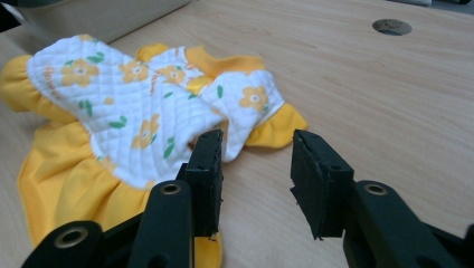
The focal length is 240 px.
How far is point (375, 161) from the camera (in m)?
0.198
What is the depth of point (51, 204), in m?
0.188
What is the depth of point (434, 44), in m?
0.301
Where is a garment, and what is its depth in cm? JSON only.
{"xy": [129, 107], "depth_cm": 20.4}
